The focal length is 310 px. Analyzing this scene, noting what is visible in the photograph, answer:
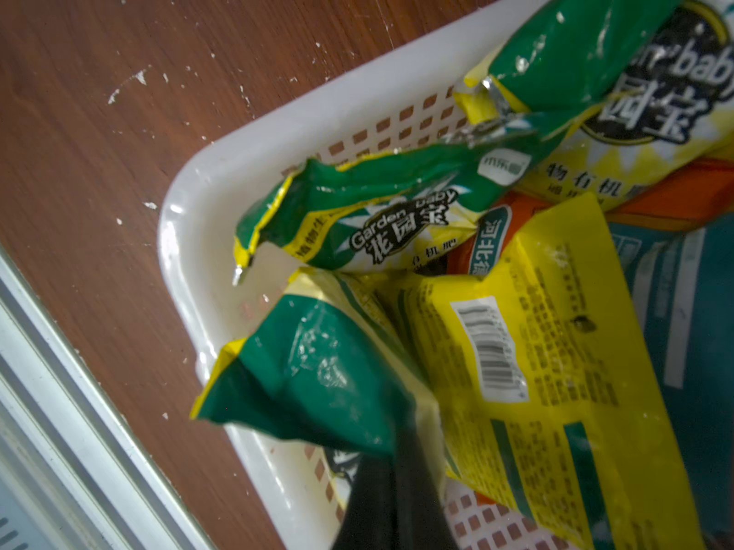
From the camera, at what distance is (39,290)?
0.212 m

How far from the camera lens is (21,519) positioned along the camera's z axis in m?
0.218

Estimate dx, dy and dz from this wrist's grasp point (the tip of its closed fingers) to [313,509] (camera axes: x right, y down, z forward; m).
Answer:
(-0.021, 0.030, 0.019)

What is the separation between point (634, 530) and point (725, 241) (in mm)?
84

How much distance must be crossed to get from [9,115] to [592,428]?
0.349m

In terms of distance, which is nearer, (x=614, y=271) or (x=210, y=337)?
(x=614, y=271)

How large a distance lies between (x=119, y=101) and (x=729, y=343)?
0.319 m

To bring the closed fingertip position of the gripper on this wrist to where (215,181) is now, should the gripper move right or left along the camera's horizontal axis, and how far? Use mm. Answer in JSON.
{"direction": "left", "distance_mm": 55}

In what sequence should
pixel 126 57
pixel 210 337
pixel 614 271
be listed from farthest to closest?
pixel 126 57, pixel 210 337, pixel 614 271

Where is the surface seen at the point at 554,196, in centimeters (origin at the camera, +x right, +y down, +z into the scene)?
(7.6, -3.0, 12.4)

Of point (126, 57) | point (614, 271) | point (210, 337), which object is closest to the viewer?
point (614, 271)

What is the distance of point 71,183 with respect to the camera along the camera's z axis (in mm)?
209

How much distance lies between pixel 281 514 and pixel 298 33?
25.7 cm

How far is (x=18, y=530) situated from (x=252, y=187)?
0.299 metres

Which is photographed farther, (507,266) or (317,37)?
(317,37)

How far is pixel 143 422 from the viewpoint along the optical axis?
0.222 m

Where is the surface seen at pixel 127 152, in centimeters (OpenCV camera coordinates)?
(-16.2, -7.7, 21.0)

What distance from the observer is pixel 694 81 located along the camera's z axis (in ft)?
0.291

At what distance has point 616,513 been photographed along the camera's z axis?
0.089m

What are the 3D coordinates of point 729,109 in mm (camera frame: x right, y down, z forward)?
(106, -45, 88)

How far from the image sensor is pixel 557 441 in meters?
0.097

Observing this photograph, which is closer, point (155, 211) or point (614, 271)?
point (614, 271)

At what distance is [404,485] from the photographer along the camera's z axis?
0.208 ft

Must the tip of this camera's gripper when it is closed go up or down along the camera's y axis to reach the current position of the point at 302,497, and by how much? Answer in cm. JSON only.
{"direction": "down", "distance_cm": 2.5}

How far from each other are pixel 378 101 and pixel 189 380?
214 millimetres

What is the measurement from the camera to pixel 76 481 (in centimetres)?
22.1

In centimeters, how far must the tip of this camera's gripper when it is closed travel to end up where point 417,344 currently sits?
4.4
